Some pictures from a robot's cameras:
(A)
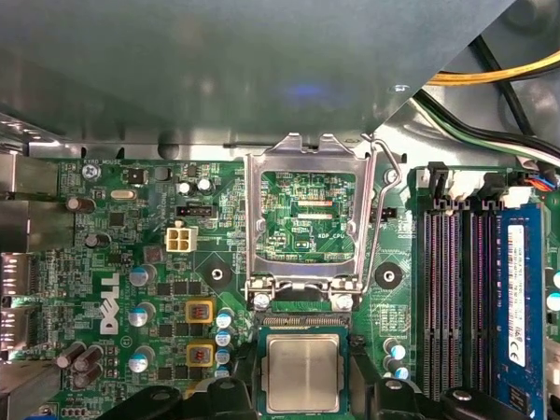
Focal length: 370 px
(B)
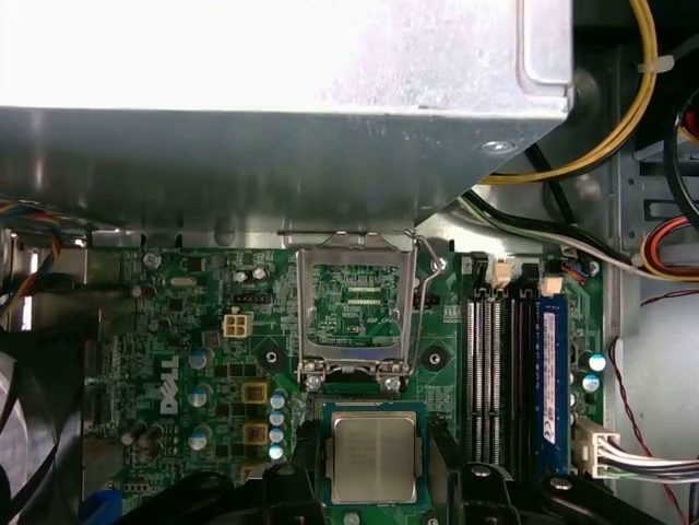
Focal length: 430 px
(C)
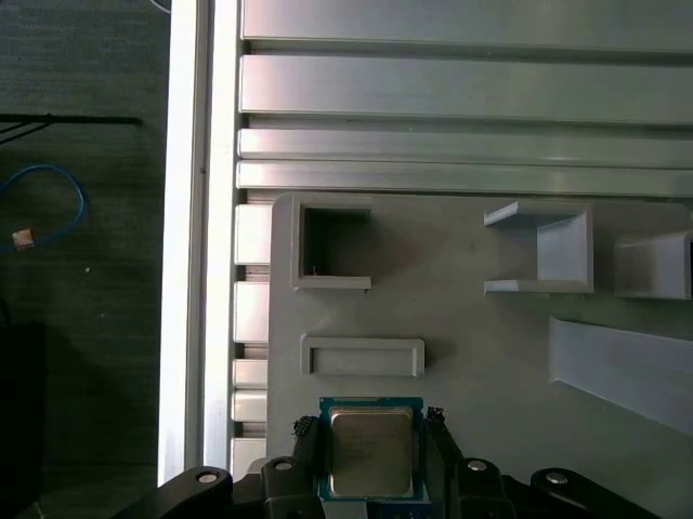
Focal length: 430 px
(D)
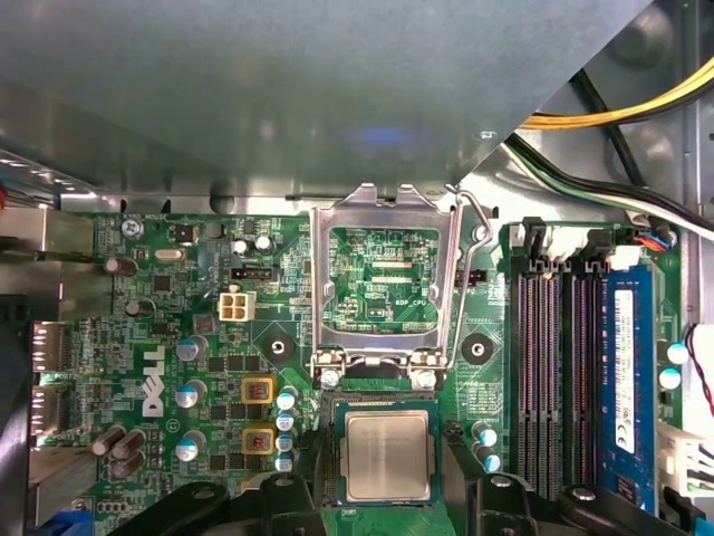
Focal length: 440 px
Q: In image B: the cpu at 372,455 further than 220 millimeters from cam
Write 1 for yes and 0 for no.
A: 0
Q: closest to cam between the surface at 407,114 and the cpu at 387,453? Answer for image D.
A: the surface at 407,114
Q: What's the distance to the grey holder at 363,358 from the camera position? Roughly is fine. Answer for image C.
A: 205 millimeters
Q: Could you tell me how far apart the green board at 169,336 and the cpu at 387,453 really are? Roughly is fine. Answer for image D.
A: 92 millimeters
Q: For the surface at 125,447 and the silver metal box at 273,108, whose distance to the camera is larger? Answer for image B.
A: the surface at 125,447
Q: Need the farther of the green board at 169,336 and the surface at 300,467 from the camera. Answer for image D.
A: the green board at 169,336
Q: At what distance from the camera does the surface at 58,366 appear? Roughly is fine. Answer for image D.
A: 162 millimeters
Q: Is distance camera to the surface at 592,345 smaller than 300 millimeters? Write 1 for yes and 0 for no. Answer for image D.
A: 1
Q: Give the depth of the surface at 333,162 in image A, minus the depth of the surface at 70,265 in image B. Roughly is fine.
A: -32 millimeters
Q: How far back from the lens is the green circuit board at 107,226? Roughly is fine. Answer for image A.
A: 162 millimeters
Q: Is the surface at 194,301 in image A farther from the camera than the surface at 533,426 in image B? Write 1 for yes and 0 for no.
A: 0
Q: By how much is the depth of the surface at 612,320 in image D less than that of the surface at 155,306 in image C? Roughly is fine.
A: 908 millimeters
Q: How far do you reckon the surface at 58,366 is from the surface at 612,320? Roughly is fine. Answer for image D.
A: 202 millimeters
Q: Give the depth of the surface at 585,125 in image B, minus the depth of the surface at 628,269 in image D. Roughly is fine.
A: 66 millimeters
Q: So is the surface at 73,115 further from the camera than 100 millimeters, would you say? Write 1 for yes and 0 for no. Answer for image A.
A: 1
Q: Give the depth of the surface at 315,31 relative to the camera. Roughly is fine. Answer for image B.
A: 60 millimeters
